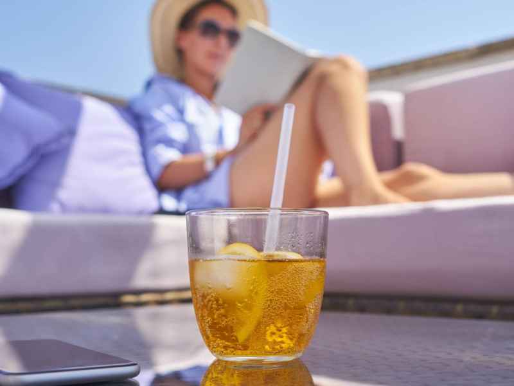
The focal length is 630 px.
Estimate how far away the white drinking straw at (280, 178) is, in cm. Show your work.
Edge pixels: (289, 103), (268, 253)
True size ~ 13.3 cm
Size in the image = sqrt((289 - 268)**2 + (253 - 103)**2) = 151 px
Distance from the camera = focal length * true size / size in the image = 630 * 13.3 / 151 = 55.5 cm
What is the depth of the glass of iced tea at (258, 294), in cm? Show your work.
Edge pixels: (257, 209), (257, 360)
True size ~ 11.7 cm
Size in the image = 360 - 209 = 151 px
Distance from the camera = focal length * true size / size in the image = 630 * 11.7 / 151 = 48.8 cm
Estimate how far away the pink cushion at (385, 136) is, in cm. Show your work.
Edge pixels: (380, 102), (388, 170)
True size ~ 23.0 cm
Size in the image = sqrt((388 - 380)**2 + (170 - 102)**2) = 68 px
Distance from the camera = focal length * true size / size in the image = 630 * 23.0 / 68 = 213.1 cm
